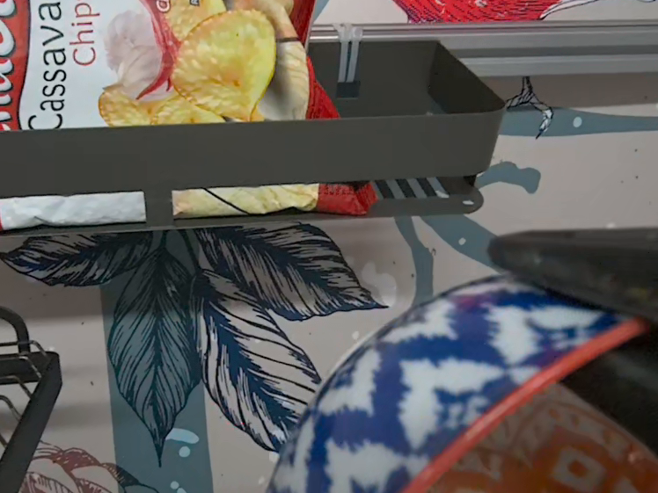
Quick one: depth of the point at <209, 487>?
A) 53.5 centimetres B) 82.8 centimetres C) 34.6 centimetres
A)
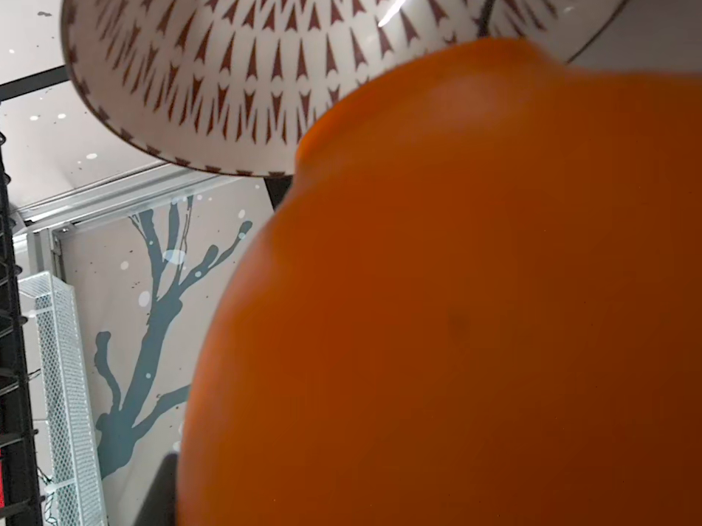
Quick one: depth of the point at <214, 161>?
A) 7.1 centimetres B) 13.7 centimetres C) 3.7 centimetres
B)
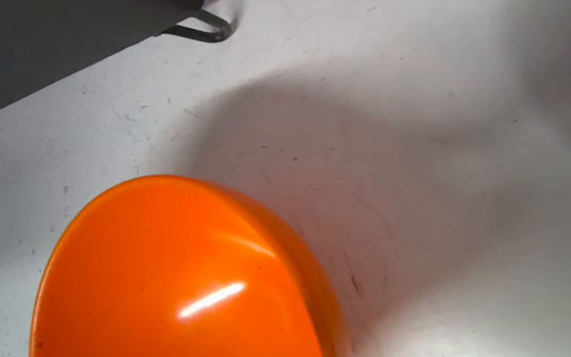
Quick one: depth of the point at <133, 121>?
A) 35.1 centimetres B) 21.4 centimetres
B)
